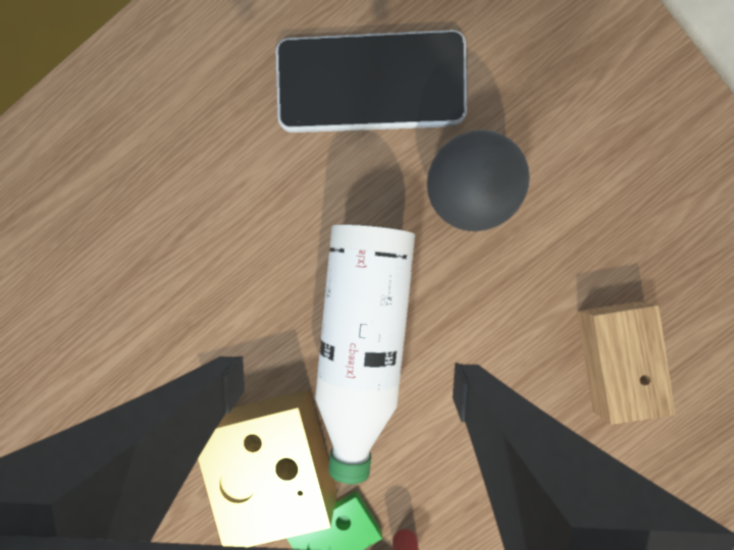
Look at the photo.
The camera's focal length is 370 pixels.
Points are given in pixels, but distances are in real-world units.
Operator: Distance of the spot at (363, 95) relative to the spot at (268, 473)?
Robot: 28.3 cm
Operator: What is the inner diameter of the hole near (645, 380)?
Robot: 0.8 cm
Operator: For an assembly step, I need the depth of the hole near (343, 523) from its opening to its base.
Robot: 0.7 cm
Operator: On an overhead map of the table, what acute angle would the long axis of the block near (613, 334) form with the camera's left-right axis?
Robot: 80 degrees
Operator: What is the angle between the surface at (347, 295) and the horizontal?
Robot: 24 degrees
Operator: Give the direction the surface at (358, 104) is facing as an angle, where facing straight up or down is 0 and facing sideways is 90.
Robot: 0 degrees
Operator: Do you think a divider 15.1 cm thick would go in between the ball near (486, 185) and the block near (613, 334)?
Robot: no
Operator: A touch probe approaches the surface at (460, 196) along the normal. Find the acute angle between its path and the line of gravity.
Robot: 39 degrees
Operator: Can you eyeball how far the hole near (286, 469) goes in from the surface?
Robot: 2.5 cm
